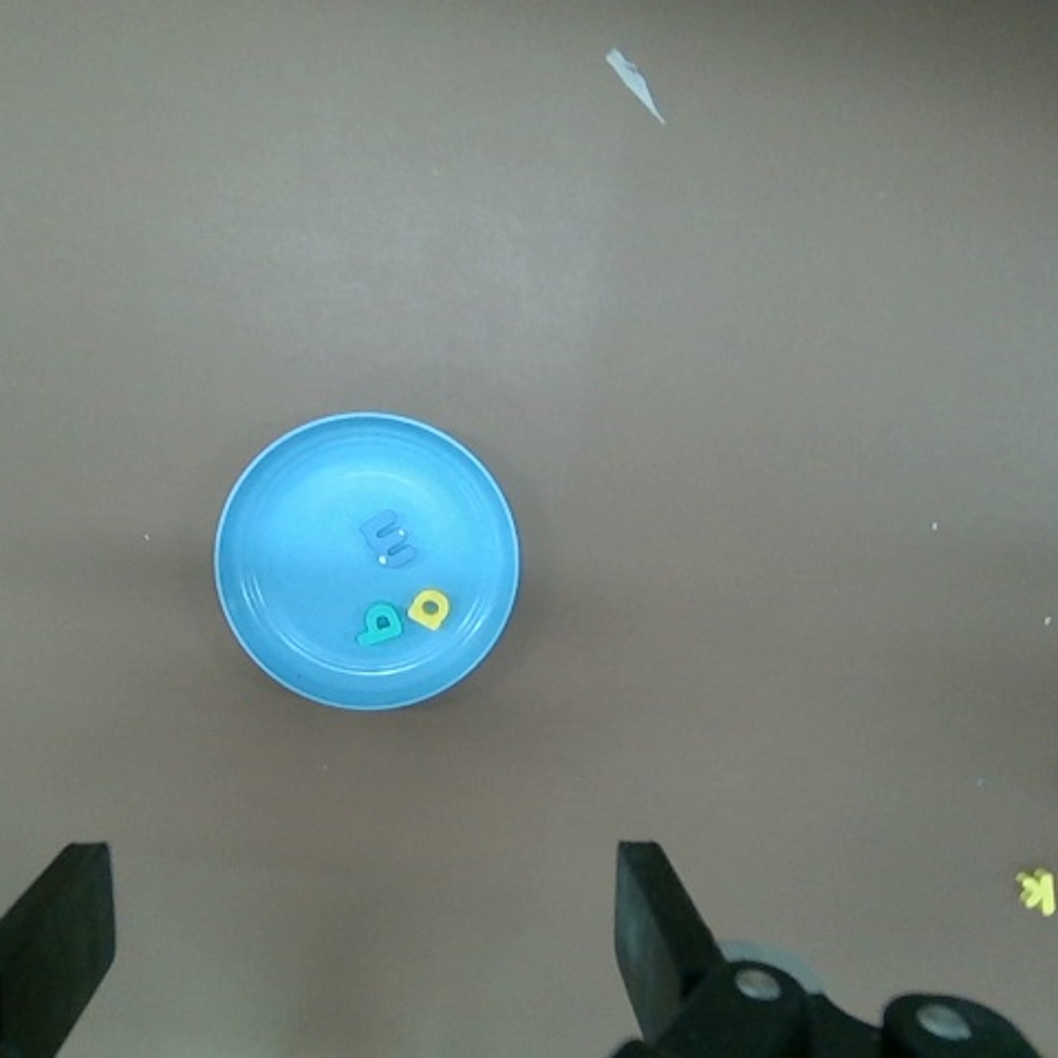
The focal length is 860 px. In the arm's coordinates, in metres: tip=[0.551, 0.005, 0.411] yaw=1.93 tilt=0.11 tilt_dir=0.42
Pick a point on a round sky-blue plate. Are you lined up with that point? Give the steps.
Round sky-blue plate: pixel (283, 552)
Where the gripper would land: (402, 510)
Gap right in the image ~ -0.080 m
Gap up in the image ~ -0.025 m
Image right, in the arm's axes = (cos(yaw), sin(yaw)) = (cos(1.93), sin(1.93)) = (-0.352, 0.936)
Image up, in the arm's axes = (-sin(yaw), cos(yaw)) = (-0.936, -0.352)
Move = gap right * image right + gap up * image up = -0.080 * (-0.352, 0.936) + (-0.025) * (-0.936, -0.352) = (0.052, -0.066) m
New position = tip + move = (0.551, 0.005) + (0.052, -0.066) = (0.603, -0.061) m
Length of the move = sqrt(0.052**2 + (-0.066)**2) = 0.084 m
Lined up (within 0.02 m)? 0.084 >= 0.02, so no
